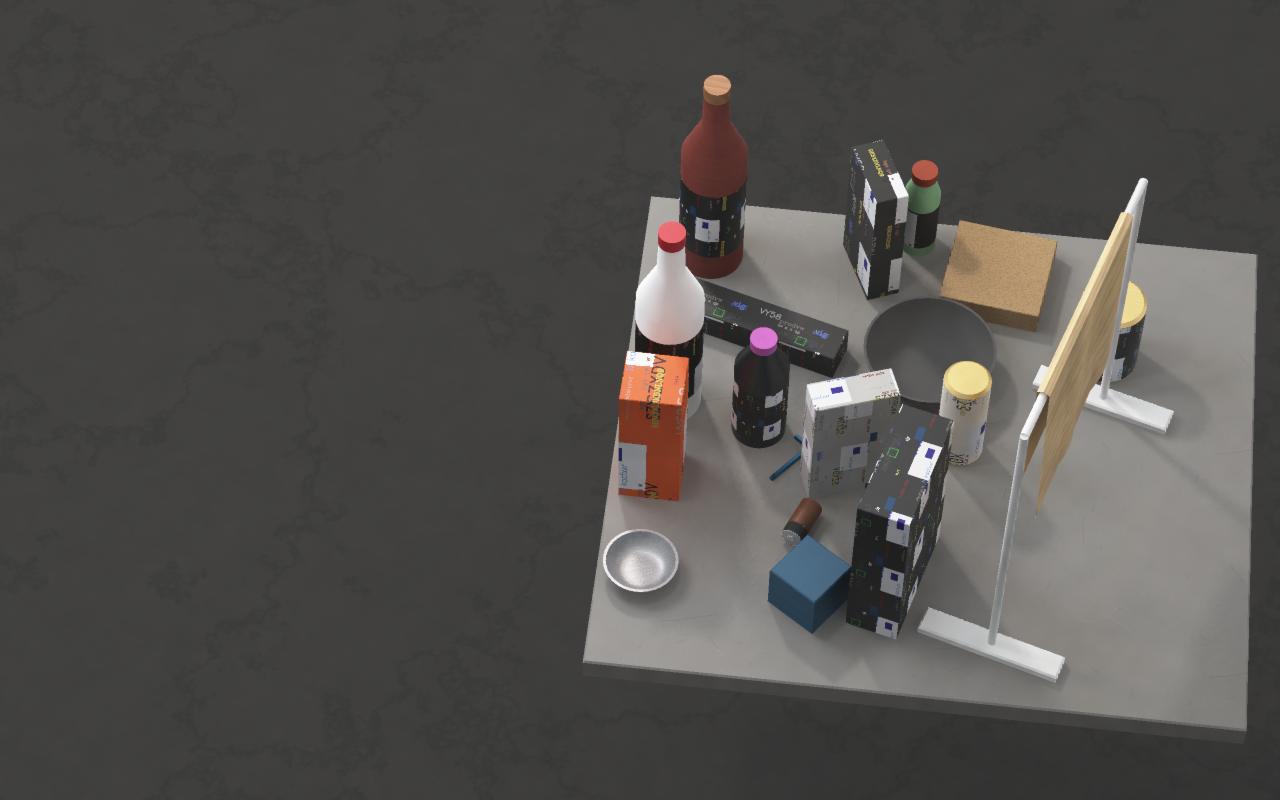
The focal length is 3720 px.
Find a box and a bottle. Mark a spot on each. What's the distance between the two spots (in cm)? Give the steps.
Box: pixel (789, 326), depth ≈ 425.4 cm
Bottle: pixel (760, 391), depth ≈ 411.0 cm
Gap in the image plane ≈ 8.4 cm
Depth gap = 425.4 - 411.0 = 14.4 cm
Distance = sqrt(gap in the image plane^2 + depth gap^2) = sqrt(8.4^2 + 14.4^2) = 16.7 cm
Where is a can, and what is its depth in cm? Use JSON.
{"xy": [966, 409], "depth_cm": 409.4}
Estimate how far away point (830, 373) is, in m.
4.250
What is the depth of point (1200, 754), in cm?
475.8
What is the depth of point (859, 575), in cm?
397.8
